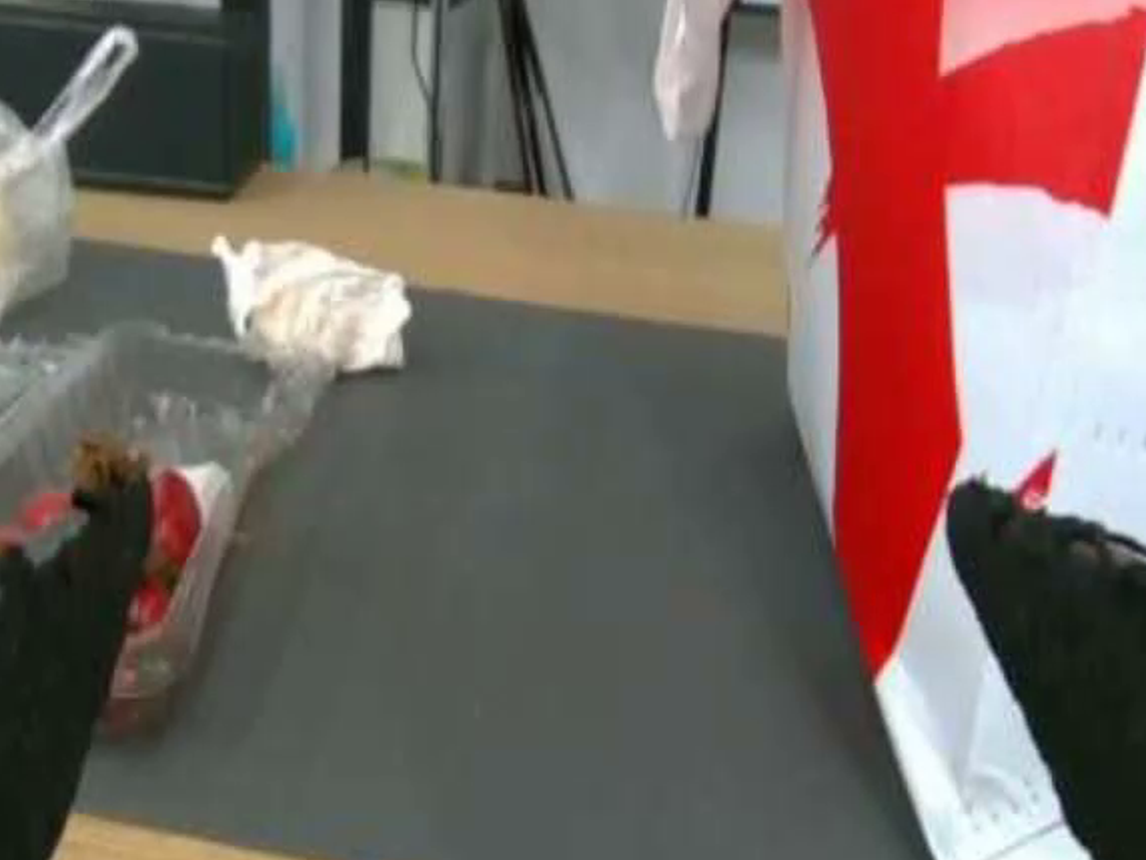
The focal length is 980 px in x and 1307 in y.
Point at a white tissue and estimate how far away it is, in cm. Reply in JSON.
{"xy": [311, 301], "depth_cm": 47.8}
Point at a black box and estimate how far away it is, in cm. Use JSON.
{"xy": [185, 121], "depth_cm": 73.8}
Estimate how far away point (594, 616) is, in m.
0.355
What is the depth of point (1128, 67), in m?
0.201
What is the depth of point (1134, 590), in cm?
9.4
